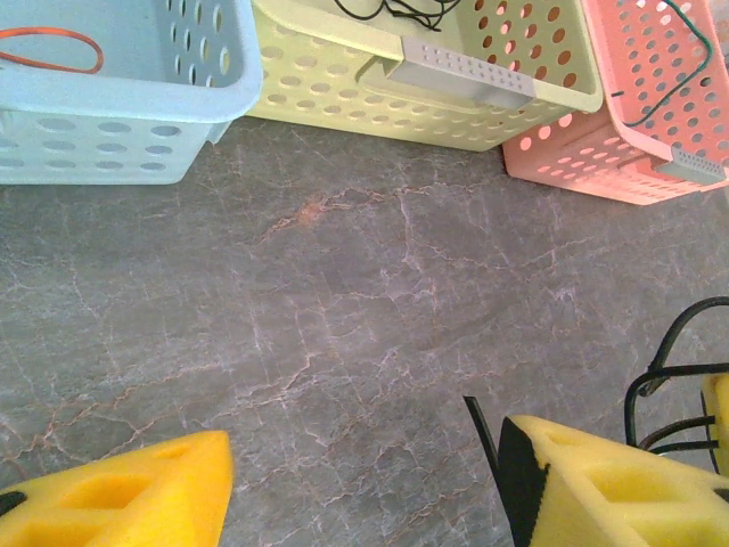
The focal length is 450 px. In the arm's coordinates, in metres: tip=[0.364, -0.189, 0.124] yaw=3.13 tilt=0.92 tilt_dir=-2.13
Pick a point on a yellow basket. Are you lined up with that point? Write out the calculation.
Yellow basket: pixel (330, 63)
Spot straight below the gripper: (216, 425)
Gap right in the image ≈ 0.016 m
Gap up in the image ≈ 0.140 m
Image right, in the arm's axes = (cos(yaw), sin(yaw)) = (cos(3.13), sin(3.13)) = (-1.000, 0.012)
Image up, in the arm's axes = (-sin(yaw), cos(yaw)) = (-0.012, -1.000)
Move = gap right × image right + gap up × image up = 0.016 × (-1.000, 0.012) + 0.140 × (-0.012, -1.000) = (-0.018, -0.140) m
New position = tip + move = (0.364, -0.189) + (-0.018, -0.140) = (0.346, -0.329) m
Distance to move = √((-0.018)² + (-0.140)²) = 0.141 m
Lined up (within 0.02 m)? 0.141 ≥ 0.02, so no
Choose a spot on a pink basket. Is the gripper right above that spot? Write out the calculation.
Pink basket: pixel (594, 154)
Spot straight below the gripper: (216, 425)
Gap right in the image ≈ 0.208 m
Gap up in the image ≈ 0.161 m
Image right, in the arm's axes = (cos(yaw), sin(yaw)) = (cos(3.13), sin(3.13)) = (-1.000, 0.012)
Image up, in the arm's axes = (-sin(yaw), cos(yaw)) = (-0.012, -1.000)
Move = gap right × image right + gap up × image up = 0.208 × (-1.000, 0.012) + 0.161 × (-0.012, -1.000) = (-0.210, -0.159) m
New position = tip + move = (0.364, -0.189) + (-0.210, -0.159) = (0.154, -0.348) m
Distance to move = √((-0.210)² + (-0.159)²) = 0.263 m
Lined up (within 0.02 m)? 0.263 ≥ 0.02, so no
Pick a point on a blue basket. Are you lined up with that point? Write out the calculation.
Blue basket: pixel (180, 74)
Spot straight below the gripper: (216, 425)
Gap right in the image ≈ -0.035 m
Gap up in the image ≈ 0.137 m
Image right, in the arm's axes = (cos(yaw), sin(yaw)) = (cos(3.13), sin(3.13)) = (-1.000, 0.012)
Image up, in the arm's axes = (-sin(yaw), cos(yaw)) = (-0.012, -1.000)
Move = gap right × image right + gap up × image up = -0.035 × (-1.000, 0.012) + 0.137 × (-0.012, -1.000) = (0.033, -0.137) m
New position = tip + move = (0.364, -0.189) + (0.033, -0.137) = (0.397, -0.326) m
Distance to move = √(0.033² + (-0.137)²) = 0.141 m
Lined up (within 0.02 m)? 0.141 ≥ 0.02, so no
